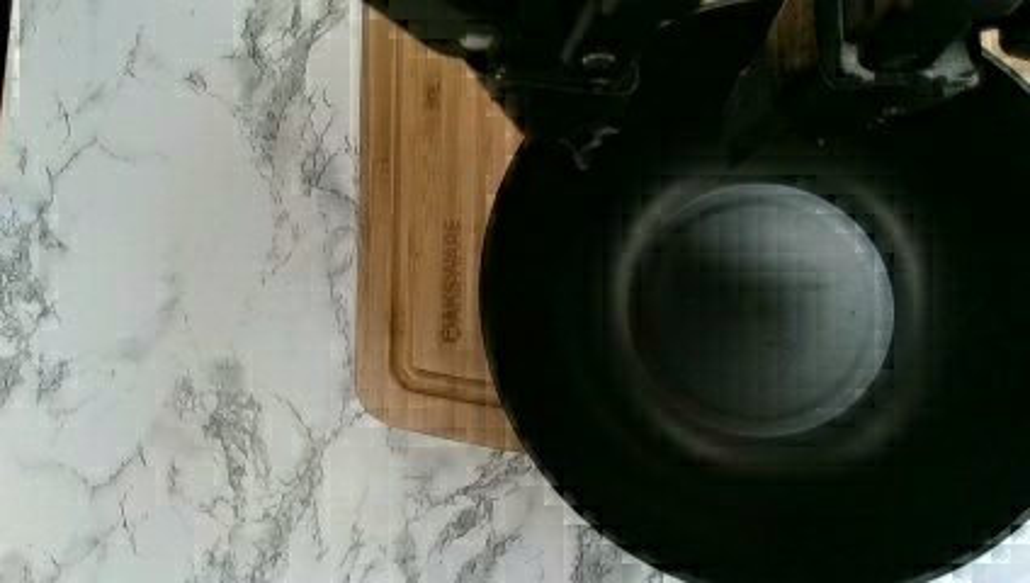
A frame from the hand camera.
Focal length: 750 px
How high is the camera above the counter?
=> It's 29.7 cm up.
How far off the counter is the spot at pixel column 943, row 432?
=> It's 3.5 cm up.
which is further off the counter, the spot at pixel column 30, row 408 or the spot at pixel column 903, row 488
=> It's the spot at pixel column 903, row 488.
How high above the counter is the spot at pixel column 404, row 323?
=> Its height is 2.0 cm.
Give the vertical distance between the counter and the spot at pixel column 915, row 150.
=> It's 3.6 cm up.
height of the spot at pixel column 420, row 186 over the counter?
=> Its height is 1.9 cm.
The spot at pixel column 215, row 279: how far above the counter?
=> It's 0.0 cm up.
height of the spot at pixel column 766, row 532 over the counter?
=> Its height is 4.9 cm.
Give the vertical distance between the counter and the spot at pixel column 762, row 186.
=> Its height is 2.0 cm.
